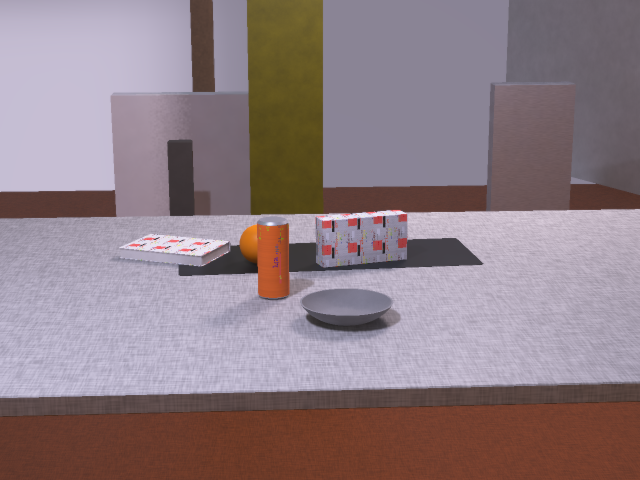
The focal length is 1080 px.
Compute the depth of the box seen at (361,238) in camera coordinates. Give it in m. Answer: 2.03 m.
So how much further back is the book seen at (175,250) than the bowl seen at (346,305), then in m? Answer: 0.30 m.
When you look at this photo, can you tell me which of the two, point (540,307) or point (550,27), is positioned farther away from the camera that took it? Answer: Point (550,27).
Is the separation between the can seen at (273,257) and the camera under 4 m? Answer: Yes.
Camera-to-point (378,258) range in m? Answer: 2.06 m.
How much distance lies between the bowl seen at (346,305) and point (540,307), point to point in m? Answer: 0.32 m.
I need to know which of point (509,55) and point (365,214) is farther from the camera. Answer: Point (509,55).
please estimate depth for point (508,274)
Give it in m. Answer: 1.98 m.
